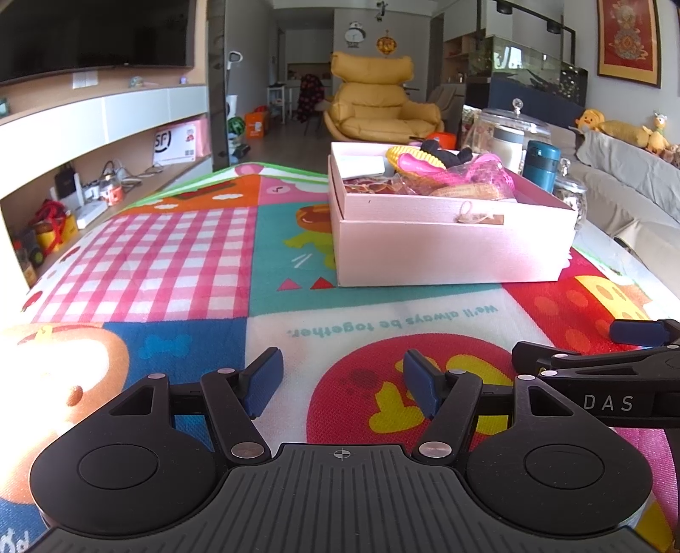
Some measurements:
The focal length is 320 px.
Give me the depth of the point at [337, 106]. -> 175 cm.
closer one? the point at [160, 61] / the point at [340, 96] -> The point at [160, 61].
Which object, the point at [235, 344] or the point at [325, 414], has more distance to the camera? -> The point at [235, 344].
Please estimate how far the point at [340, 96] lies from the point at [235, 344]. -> 230 cm.
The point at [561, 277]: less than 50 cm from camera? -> Yes.
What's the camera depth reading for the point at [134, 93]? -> 99 cm.
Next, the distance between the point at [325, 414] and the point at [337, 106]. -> 196 cm.
